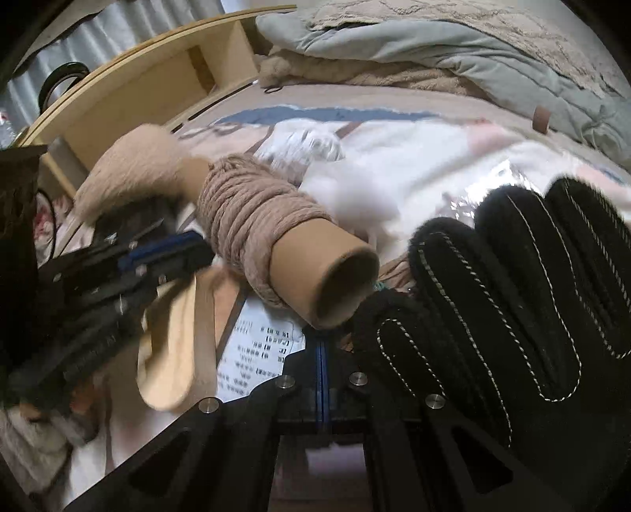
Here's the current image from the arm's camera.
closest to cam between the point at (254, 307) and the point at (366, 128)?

point at (254, 307)

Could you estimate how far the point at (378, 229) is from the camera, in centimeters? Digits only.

13.0

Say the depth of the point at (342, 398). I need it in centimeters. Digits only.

7.2

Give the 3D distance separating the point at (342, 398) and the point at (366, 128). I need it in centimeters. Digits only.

20.6

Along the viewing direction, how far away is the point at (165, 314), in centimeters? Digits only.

11.8

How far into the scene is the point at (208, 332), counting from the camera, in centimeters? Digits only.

12.1

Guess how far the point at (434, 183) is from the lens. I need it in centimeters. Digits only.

14.1

